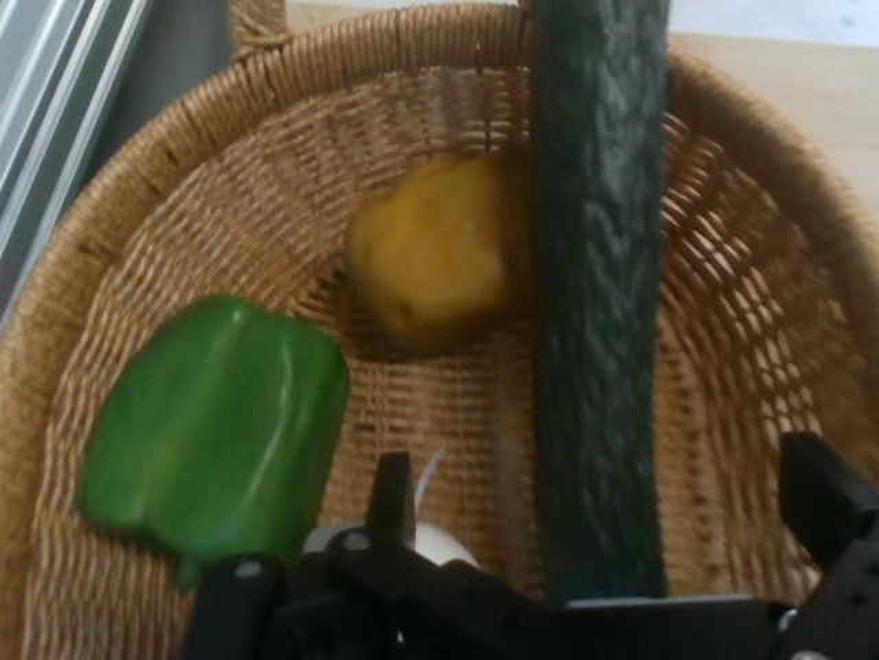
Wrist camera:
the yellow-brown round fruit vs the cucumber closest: cucumber
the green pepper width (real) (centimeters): 7.0
